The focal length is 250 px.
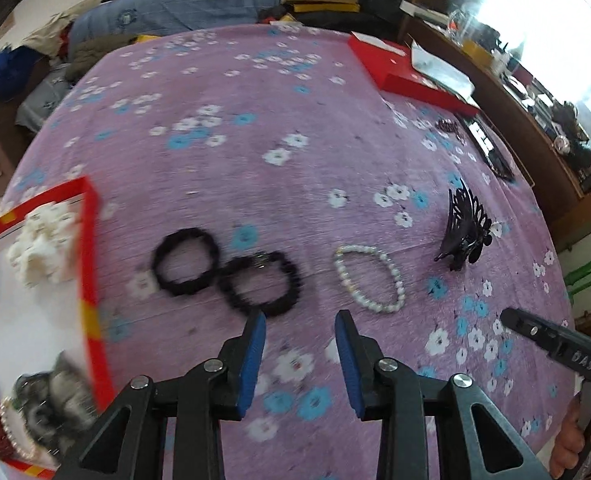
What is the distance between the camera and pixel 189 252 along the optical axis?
186 millimetres

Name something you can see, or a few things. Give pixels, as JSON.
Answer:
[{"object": "pearl bracelet", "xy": [370, 278]}]

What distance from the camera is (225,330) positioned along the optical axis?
165 millimetres

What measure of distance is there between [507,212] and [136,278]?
0.463 m

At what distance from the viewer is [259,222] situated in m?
0.208

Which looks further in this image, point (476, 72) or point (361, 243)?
point (476, 72)

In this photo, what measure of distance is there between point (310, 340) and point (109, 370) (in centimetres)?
16.0

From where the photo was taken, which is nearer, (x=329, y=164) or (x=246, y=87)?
(x=329, y=164)

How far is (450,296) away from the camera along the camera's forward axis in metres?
0.202

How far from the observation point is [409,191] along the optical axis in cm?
25.1

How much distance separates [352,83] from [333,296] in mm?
341

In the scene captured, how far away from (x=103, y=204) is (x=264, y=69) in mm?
305

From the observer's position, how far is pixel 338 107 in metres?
0.302

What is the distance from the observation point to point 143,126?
24.5 centimetres

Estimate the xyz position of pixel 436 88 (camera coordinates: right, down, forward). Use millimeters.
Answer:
(252, -279, 341)

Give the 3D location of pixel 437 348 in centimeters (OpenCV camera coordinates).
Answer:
(12.3, 9.3, 17.8)

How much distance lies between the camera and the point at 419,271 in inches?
8.22
